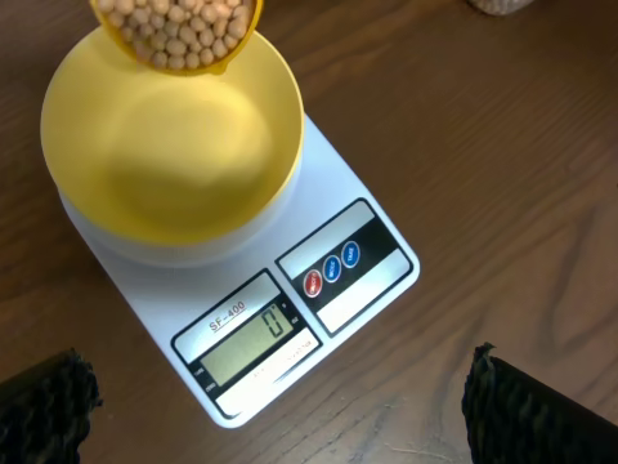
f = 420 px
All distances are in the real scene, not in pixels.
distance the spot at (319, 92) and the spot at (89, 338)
I'd say 219mm.
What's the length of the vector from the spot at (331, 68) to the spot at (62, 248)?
Approximately 217mm.
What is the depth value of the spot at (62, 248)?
247mm, roughly.
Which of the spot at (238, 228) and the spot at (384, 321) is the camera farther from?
The spot at (384, 321) is the farther one.
